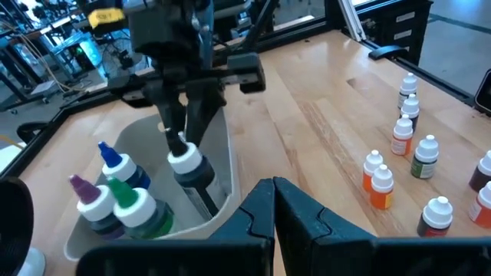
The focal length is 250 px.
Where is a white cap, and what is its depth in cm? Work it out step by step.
Pixel: (437, 210)
Opposite edges: (437, 197), (437, 228)
Apparent size = 228 - 197 = 31 px
Real size: about 2.4 cm
Depth = focal length * real size / apparent size = 250 * 2.4 / 31 = 19.4 cm
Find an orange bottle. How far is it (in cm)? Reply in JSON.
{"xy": [382, 180], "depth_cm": 21.7}
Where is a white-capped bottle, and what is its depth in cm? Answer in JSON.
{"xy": [425, 158], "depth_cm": 23.3}
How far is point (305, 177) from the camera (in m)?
0.293
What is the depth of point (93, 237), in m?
0.223
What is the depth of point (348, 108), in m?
0.369
